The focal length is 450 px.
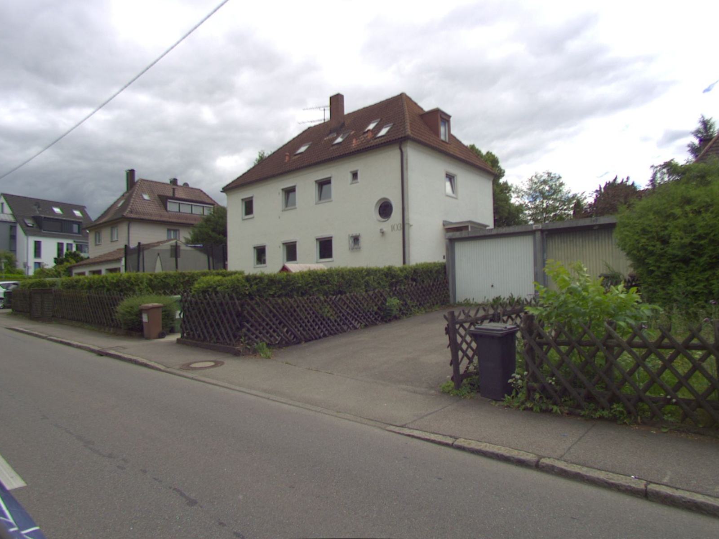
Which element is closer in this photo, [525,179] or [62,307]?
[62,307]

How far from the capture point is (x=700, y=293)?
24.5 feet

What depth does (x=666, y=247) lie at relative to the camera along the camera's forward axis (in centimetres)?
797

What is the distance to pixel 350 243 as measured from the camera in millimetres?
20625

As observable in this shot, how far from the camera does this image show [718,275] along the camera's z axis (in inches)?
289

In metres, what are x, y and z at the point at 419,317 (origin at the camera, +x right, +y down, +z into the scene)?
(1.70, 1.35, 12.87)

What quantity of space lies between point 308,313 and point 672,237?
23.8 ft

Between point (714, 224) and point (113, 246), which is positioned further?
point (113, 246)

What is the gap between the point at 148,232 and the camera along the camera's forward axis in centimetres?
3813

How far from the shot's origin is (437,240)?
20287mm

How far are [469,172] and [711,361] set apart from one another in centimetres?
1900

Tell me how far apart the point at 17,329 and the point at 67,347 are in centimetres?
567

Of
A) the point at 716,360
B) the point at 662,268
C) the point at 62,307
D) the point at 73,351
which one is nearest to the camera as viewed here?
the point at 716,360

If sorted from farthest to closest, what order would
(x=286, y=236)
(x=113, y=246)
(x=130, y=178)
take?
(x=130, y=178), (x=113, y=246), (x=286, y=236)

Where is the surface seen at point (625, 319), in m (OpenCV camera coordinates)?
(2.94, 0.54, 5.04)

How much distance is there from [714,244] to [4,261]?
62.8m

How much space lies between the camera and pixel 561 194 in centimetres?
5041

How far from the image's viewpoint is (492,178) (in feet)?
82.2

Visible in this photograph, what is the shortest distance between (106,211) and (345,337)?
3998cm

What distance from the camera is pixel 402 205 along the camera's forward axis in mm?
18710

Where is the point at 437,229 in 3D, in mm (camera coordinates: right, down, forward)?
(3530, -1747, 20361)

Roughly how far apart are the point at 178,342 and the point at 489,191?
63.0ft

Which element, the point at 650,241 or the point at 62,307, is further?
the point at 62,307
